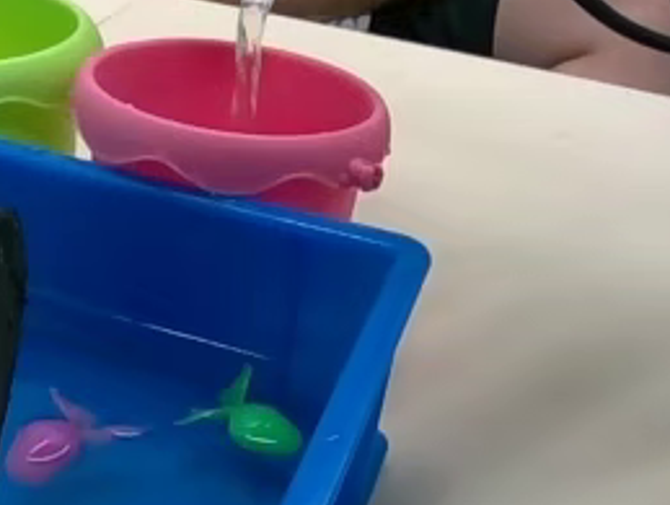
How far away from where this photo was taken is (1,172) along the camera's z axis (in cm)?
33.0

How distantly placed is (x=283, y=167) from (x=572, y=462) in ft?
0.47

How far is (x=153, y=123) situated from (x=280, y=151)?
4.1cm

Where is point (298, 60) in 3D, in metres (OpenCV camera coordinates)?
(-0.015, -0.074, 0.395)

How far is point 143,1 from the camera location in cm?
70.6

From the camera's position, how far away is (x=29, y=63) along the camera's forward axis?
35.9 centimetres

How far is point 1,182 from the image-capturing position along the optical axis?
33.1 cm

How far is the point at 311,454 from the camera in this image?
227 millimetres

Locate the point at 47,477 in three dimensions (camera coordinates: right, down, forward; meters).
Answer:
(-0.085, 0.066, 0.293)

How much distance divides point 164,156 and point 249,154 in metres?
0.03

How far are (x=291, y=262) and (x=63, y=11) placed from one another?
0.17 meters

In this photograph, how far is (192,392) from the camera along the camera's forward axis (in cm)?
33.4

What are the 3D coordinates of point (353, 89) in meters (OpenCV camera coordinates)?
(0.006, -0.060, 0.377)

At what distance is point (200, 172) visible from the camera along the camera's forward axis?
0.32 metres

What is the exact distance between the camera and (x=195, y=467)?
1.003 feet

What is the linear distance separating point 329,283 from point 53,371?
10.0 cm

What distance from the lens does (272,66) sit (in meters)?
0.40
